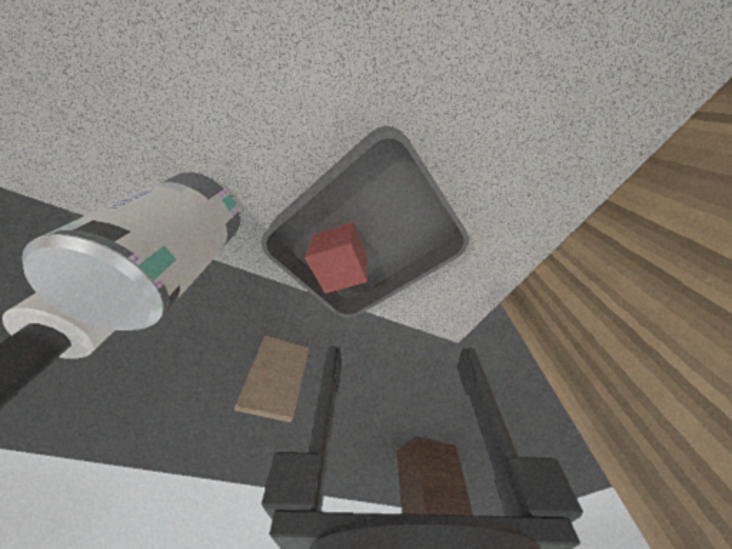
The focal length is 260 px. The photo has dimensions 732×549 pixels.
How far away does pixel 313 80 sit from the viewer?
0.184 m

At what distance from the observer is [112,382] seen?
6.317ft

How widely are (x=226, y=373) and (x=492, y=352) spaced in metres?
1.825

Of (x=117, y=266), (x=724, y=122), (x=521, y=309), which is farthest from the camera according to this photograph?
(x=521, y=309)

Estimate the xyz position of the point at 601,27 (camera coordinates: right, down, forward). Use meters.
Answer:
(0.150, -0.158, 0.167)

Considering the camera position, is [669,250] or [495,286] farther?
[669,250]

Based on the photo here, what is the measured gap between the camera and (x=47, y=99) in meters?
0.192

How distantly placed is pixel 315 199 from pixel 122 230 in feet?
0.434

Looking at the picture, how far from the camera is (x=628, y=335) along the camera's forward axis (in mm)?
324

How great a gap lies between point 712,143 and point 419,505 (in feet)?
8.656

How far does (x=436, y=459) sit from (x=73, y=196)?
2.847 m

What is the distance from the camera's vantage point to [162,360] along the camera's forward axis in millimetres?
1768

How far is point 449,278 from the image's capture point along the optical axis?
0.934 ft

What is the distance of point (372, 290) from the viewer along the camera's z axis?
0.283m

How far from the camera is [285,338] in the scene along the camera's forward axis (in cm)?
162.2

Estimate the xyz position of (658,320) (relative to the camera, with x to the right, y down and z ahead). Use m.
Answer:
(0.340, 0.054, 0.303)

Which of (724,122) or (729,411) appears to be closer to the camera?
(729,411)
